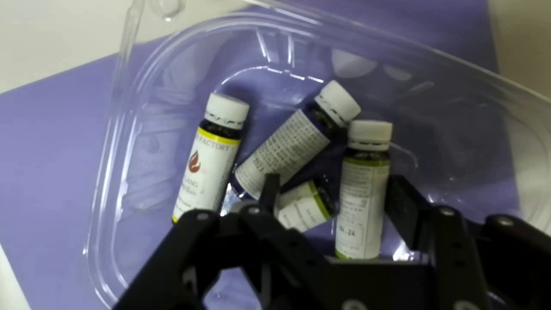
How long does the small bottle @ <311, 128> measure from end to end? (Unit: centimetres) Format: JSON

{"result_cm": 8.0}

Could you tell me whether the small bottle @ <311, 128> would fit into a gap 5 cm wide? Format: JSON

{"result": true}

